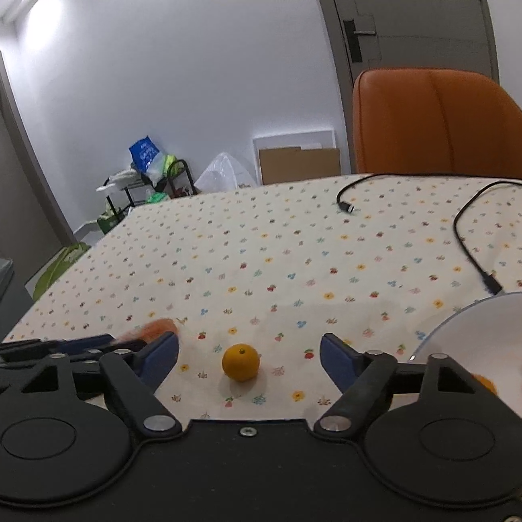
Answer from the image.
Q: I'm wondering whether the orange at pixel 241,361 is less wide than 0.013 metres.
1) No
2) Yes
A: 1
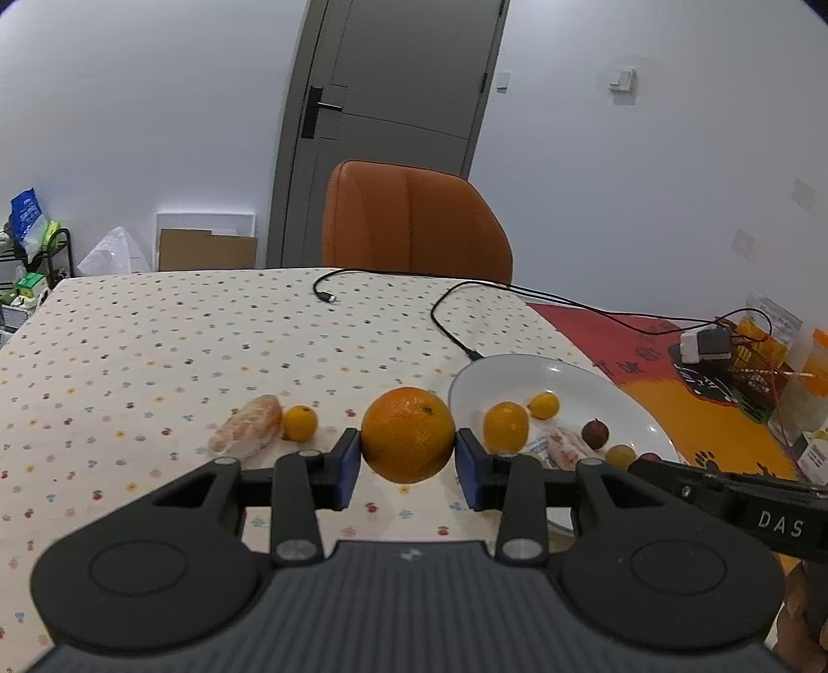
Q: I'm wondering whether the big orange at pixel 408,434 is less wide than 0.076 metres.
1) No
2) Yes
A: 2
